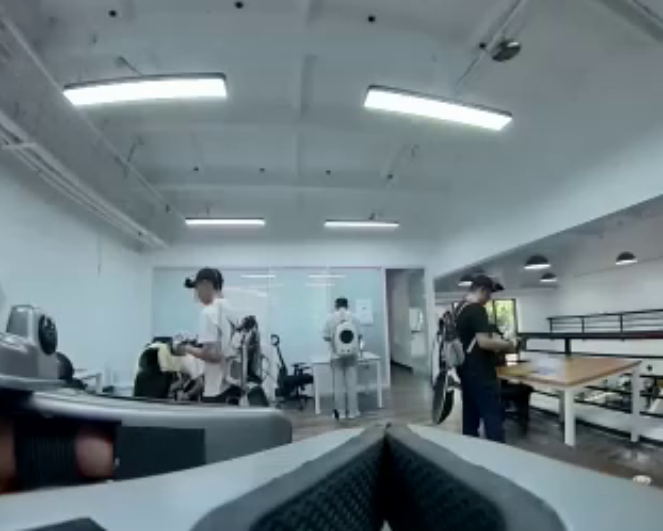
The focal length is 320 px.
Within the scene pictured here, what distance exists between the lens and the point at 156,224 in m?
5.607

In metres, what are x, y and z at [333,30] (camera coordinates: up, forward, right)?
(1.960, 2.372, -0.044)

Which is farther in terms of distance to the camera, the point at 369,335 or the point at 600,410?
the point at 369,335

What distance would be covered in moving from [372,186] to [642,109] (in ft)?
12.668

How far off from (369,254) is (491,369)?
12.828 feet

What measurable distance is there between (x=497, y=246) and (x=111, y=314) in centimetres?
569.8

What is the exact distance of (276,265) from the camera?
575.5 cm

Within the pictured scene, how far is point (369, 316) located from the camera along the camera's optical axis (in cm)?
573.3

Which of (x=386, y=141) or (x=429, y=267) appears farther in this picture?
(x=429, y=267)

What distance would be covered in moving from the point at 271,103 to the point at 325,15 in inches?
50.84

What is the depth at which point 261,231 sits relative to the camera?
19.196 ft

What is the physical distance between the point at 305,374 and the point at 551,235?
3938 millimetres

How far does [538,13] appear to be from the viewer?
6.067ft

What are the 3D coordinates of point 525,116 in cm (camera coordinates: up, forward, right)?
(180.1, 316.1, 223.4)

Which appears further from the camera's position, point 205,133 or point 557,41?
point 205,133

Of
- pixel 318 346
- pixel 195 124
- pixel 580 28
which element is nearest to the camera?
pixel 580 28

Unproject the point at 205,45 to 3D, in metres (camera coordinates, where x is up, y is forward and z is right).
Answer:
(1.912, 2.508, -1.168)

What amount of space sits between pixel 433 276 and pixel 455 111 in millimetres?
4172

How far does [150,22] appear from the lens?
7.136 feet

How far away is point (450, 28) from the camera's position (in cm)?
220.6

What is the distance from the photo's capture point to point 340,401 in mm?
4130

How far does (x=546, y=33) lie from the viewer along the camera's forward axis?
200.4cm

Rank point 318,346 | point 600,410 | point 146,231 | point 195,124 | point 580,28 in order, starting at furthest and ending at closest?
point 318,346
point 146,231
point 195,124
point 600,410
point 580,28
